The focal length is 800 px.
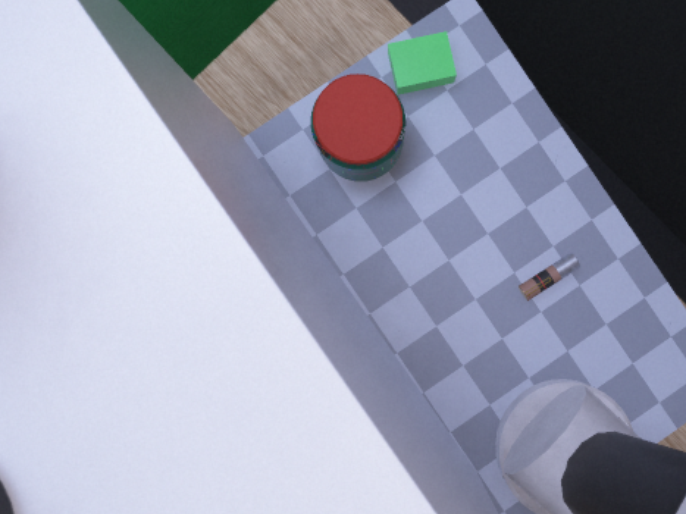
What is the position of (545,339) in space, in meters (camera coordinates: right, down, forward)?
(0.212, 0.086, 0.817)

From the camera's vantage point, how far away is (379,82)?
0.721 meters

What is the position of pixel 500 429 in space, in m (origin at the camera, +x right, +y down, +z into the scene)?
(0.160, 0.175, 0.800)

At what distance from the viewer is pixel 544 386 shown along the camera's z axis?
0.785 metres

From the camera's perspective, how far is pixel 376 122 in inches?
28.34

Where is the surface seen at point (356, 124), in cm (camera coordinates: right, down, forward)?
(1.3, -12.0, 72.1)

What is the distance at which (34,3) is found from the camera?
0.961ft

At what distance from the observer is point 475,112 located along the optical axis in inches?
32.59

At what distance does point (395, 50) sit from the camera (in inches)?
31.59

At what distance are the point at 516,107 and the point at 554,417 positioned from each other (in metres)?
0.326

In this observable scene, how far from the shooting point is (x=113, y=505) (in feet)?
0.939

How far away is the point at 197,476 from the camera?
28.5cm

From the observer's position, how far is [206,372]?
0.938 ft
